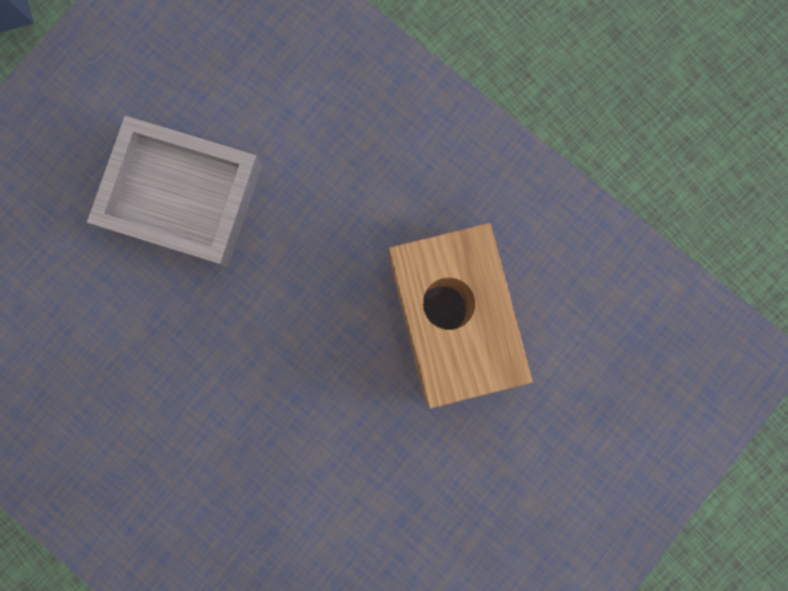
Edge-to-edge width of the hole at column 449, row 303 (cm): 3 cm
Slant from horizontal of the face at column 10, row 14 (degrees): 90°
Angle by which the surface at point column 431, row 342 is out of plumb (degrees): 90°
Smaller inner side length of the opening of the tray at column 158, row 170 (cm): 5 cm
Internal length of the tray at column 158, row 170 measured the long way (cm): 6 cm
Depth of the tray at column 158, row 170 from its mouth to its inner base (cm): 1 cm
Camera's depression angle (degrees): 85°
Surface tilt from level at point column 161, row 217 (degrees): 0°
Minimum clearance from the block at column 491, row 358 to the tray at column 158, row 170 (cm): 9 cm
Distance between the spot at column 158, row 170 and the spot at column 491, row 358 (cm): 21 cm
